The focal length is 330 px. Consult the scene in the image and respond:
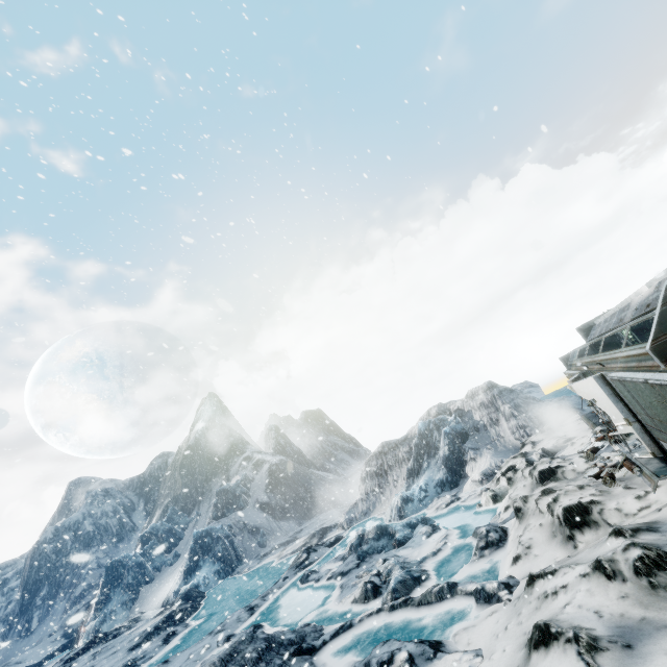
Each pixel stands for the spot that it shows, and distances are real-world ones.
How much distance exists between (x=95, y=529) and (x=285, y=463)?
58.6m

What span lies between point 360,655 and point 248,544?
39252mm

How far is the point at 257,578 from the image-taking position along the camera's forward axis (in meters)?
29.8

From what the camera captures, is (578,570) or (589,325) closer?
(578,570)

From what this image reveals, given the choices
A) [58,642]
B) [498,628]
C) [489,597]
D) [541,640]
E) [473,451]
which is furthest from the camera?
[58,642]

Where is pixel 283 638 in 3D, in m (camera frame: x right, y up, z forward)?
(-1.76, -10.86, 11.88)

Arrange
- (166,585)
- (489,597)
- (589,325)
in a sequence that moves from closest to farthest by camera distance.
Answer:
(489,597), (589,325), (166,585)

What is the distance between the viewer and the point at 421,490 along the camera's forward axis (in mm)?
24547

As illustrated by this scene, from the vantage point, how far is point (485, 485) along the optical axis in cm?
2114

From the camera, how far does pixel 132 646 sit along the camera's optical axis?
2489 centimetres

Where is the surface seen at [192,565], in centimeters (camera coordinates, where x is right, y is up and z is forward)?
(-1678, -2755, 3962)

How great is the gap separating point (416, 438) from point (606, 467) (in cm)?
2009

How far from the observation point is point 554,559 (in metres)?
9.09

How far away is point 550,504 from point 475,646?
15.6 feet

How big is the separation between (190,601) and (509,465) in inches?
1233

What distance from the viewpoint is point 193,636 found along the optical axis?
21.8m

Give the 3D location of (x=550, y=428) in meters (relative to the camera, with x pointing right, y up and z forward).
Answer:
(13.92, -6.11, 21.36)

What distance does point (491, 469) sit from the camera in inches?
864

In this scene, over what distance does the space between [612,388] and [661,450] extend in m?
2.00

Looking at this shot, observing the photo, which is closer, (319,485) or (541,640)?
(541,640)

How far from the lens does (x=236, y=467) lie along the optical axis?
61.2 m

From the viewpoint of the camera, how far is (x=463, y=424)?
28484 mm
